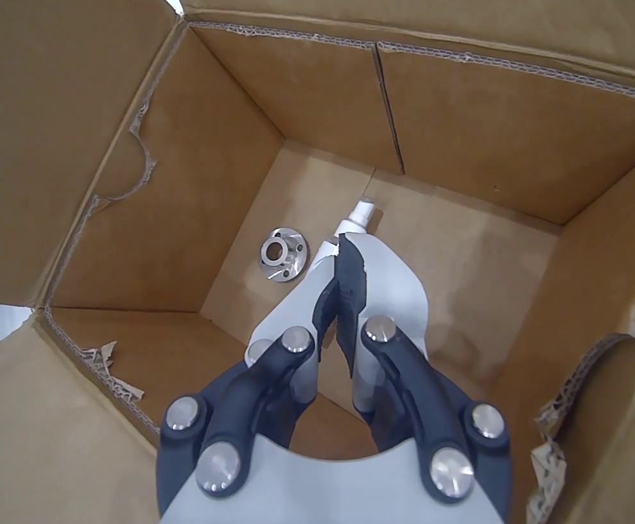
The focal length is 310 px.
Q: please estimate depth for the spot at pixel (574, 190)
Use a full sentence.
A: The camera sees the spot at pixel (574, 190) at a depth of 17.4 cm.
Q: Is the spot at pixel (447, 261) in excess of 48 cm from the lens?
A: Nope.
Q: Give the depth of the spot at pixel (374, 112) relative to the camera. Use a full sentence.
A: The depth of the spot at pixel (374, 112) is 20.8 cm.
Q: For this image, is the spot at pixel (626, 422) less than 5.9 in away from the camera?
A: Yep.
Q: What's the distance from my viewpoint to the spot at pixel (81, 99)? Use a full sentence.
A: The spot at pixel (81, 99) is at a depth of 19.2 cm.
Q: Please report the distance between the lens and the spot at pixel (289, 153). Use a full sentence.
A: Measured from the camera, the spot at pixel (289, 153) is 34.2 cm away.
